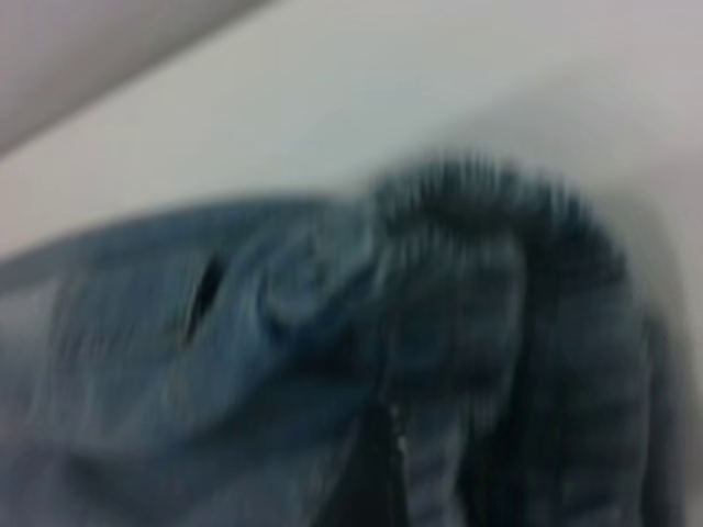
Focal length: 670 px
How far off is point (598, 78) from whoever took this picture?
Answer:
about 18.4 cm
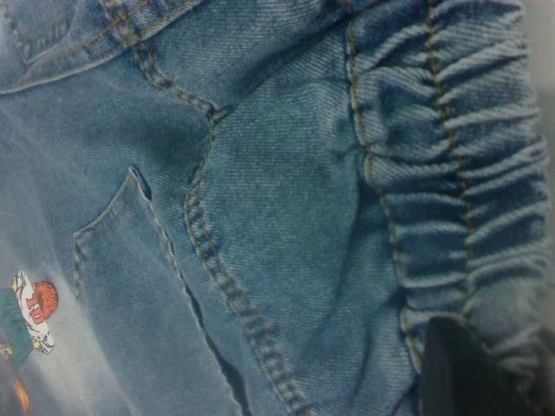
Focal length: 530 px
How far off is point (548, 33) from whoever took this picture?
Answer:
about 10.3 cm
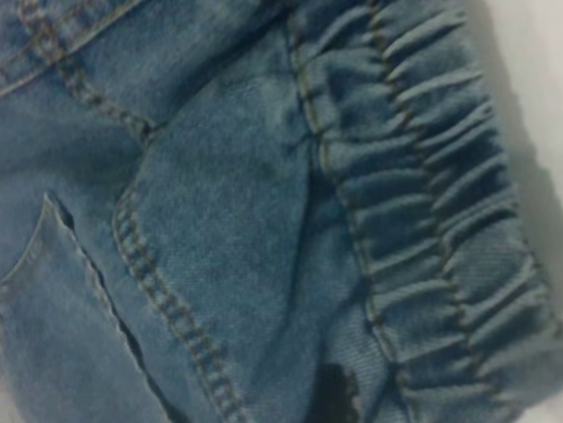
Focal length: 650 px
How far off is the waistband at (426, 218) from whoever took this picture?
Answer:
about 14.4 cm
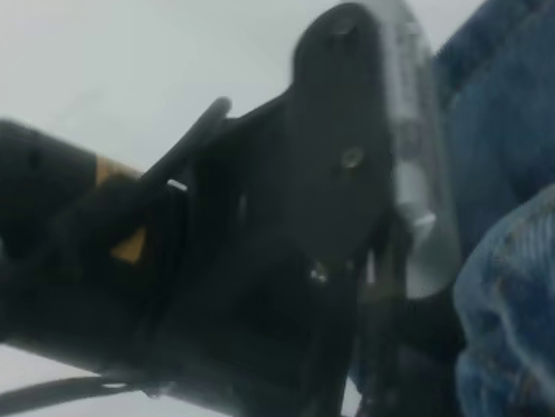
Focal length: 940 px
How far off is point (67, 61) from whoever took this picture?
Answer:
about 53.3 cm
